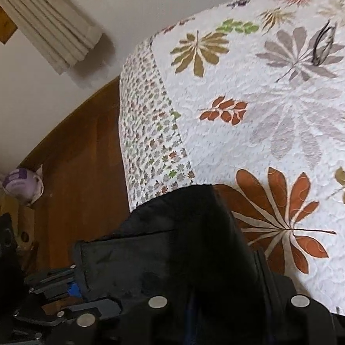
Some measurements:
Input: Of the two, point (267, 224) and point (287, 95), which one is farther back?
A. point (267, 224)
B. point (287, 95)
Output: B. point (287, 95)
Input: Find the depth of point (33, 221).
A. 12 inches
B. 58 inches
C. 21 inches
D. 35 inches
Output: B. 58 inches
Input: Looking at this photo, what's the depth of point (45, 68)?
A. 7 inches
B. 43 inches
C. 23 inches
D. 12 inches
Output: B. 43 inches
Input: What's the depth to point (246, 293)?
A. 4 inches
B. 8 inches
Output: A. 4 inches
